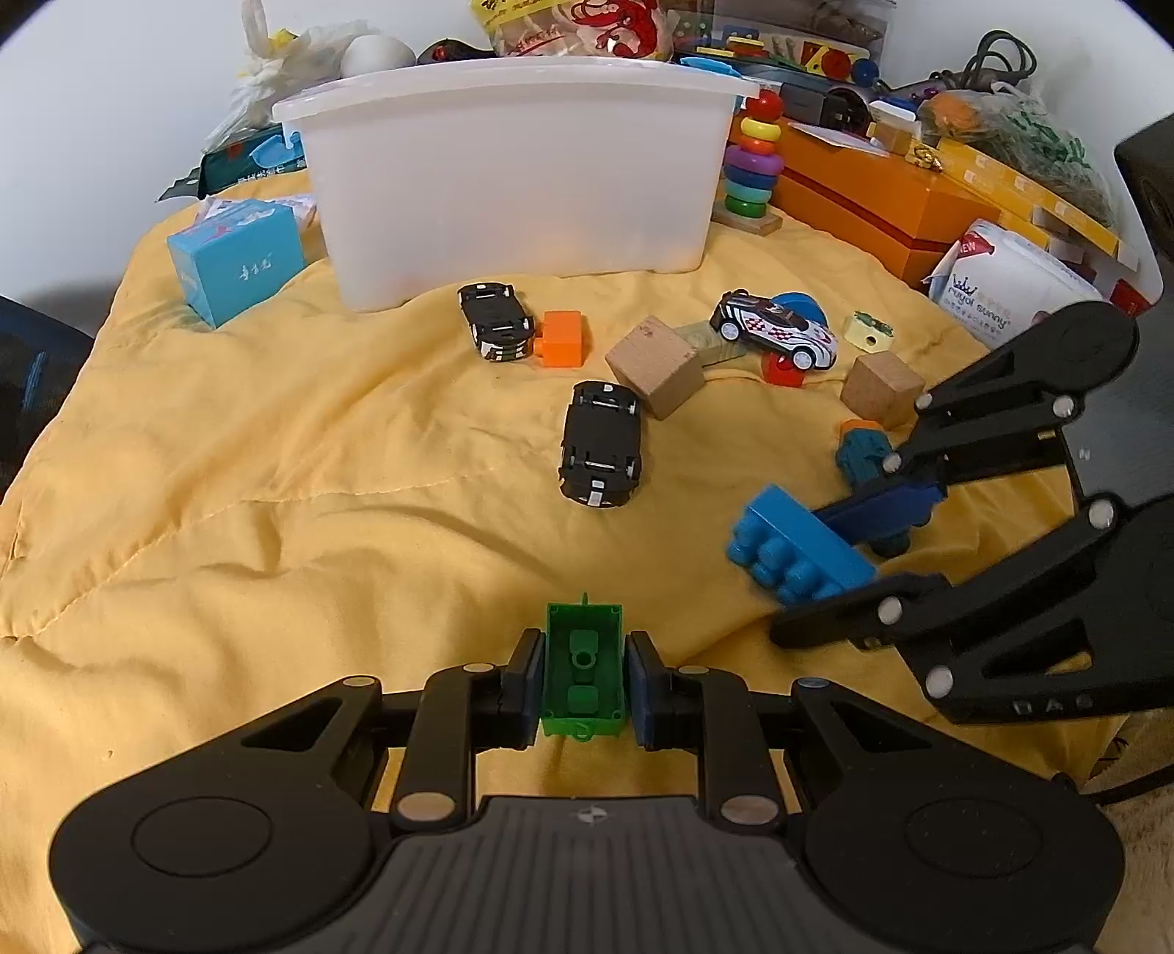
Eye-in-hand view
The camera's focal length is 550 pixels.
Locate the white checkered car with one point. <775, 331>
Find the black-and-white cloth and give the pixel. I can't see the black-and-white cloth here.
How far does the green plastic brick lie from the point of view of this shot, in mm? 141 millimetres
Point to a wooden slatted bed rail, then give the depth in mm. I can't find the wooden slatted bed rail in this picture.
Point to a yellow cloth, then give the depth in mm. <294, 478>, 205 millimetres
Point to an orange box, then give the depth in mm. <881, 199>, 347 millimetres
